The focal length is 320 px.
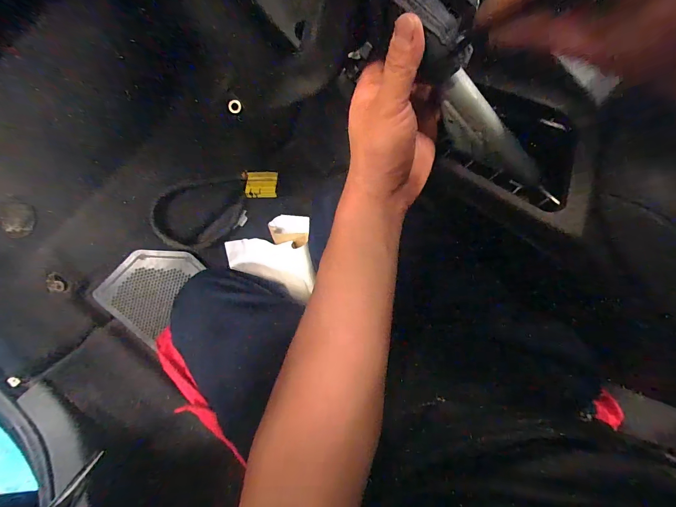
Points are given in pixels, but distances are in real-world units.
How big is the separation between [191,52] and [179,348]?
0.414 metres

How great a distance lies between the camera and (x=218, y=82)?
486 millimetres

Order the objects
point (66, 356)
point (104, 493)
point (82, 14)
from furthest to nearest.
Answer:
1. point (66, 356)
2. point (104, 493)
3. point (82, 14)

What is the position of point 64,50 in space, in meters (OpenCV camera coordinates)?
(-0.314, -0.233, 0.366)

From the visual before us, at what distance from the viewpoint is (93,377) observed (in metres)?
0.500

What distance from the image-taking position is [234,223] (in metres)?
0.553

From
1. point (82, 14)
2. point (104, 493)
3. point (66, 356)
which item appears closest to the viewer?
point (82, 14)

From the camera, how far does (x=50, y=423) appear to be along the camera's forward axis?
0.466m

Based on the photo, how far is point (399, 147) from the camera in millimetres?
225

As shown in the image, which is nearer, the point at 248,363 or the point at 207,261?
the point at 248,363

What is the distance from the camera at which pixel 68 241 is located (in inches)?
20.92

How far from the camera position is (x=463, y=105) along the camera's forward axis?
250 mm

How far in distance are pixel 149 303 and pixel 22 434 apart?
0.795 feet

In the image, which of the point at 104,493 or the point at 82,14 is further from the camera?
the point at 104,493

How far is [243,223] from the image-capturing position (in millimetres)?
557

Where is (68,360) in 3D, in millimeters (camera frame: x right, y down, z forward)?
(-420, 167, 496)

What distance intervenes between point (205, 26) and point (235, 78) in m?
0.072

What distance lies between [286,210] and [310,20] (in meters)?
0.295

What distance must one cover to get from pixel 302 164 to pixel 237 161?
111mm

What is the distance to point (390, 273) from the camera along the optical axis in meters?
0.254

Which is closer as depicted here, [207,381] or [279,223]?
[207,381]

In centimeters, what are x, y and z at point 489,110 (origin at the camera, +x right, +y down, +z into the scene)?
(11.7, -11.1, 24.7)

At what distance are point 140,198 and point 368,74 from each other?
0.430m
